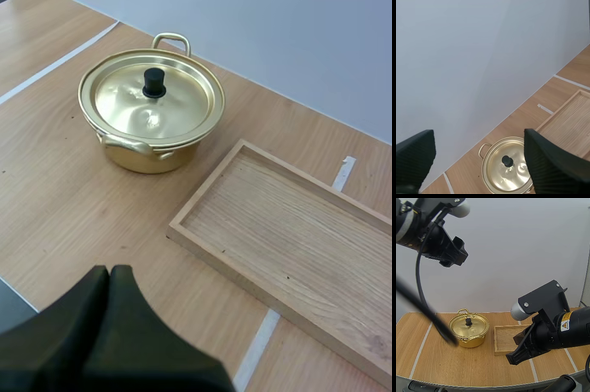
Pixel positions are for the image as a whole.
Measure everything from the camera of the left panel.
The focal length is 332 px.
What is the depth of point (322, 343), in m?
0.30
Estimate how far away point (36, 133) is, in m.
0.44
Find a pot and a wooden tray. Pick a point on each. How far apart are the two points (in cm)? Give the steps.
Pot: pixel (151, 110), depth ~ 36.7 cm
Wooden tray: pixel (301, 239), depth ~ 35.8 cm
Difference in the image plane ~ 21.6 cm
Depth difference = 36.7 - 35.8 = 0.9 cm
Total distance = sqrt(difference in the image plane**2 + depth difference**2) = sqrt(21.6**2 + 0.9**2) = 21.6 cm
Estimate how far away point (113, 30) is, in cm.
59.2
